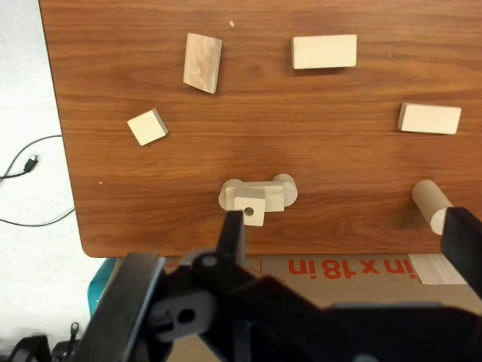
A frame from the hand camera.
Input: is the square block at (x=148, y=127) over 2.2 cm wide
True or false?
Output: true
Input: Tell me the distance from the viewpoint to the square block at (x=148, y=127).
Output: ~39.0 cm
